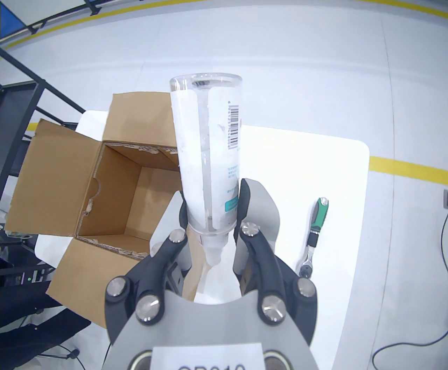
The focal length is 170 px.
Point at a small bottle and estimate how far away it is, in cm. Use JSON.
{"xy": [205, 102], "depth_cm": 7.7}
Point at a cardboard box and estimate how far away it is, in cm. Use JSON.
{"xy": [106, 194], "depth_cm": 42.4}
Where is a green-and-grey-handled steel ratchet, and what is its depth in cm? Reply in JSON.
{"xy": [303, 269], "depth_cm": 38.3}
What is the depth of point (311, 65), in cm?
124.7
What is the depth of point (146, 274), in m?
0.067
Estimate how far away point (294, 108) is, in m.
1.187
